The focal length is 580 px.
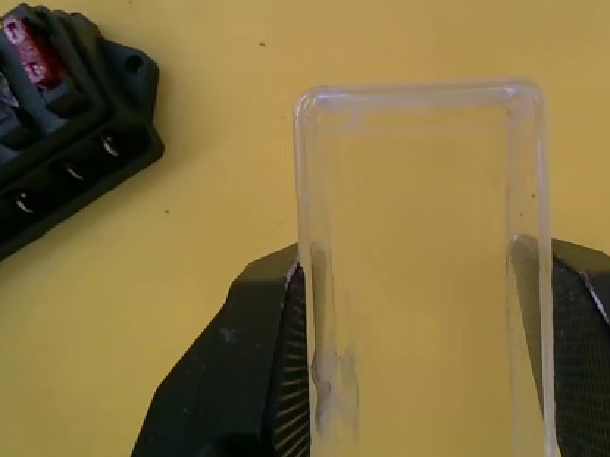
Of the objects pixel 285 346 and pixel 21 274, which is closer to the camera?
pixel 285 346

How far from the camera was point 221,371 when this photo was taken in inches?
2.63

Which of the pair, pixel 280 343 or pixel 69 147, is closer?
pixel 280 343

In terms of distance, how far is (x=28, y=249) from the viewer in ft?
0.604

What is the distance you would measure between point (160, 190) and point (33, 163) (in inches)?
1.35

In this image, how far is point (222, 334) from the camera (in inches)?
2.80

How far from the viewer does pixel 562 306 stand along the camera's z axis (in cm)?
7.7

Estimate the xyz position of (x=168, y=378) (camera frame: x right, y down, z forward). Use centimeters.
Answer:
(-1.5, 1.7, 6.8)

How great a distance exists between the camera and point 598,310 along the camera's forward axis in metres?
0.066

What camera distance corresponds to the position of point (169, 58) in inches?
7.18

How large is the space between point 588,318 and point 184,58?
0.149 metres

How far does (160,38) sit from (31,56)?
42 millimetres

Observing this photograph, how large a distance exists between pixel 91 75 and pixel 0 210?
4.7 cm

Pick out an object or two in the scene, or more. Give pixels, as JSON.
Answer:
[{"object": "clear cover", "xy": [419, 284]}]

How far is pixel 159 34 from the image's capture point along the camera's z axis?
0.605ft

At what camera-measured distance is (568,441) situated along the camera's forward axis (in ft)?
0.248

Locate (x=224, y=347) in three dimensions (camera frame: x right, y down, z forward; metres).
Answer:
(-0.009, 0.014, 0.069)

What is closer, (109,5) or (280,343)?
(280,343)
